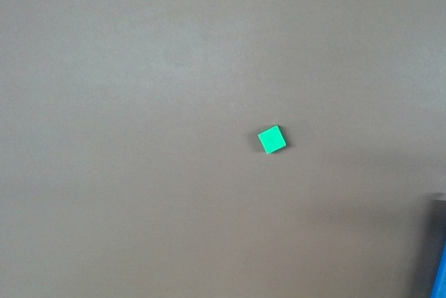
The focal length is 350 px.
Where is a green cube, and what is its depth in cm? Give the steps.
Location: (272, 139)
Endpoints: (261, 144), (283, 134)
Apparent size = sqrt((283 - 261)^2 + (144 - 134)^2) = 24 px
Real size: about 3.8 cm
Distance = focal length * real size / apparent size = 350 * 3.8 / 24 = 55.4 cm
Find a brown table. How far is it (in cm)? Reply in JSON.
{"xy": [118, 85], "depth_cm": 58.0}
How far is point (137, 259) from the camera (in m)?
0.658
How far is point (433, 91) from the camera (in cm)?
55.7
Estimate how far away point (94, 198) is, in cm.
63.2
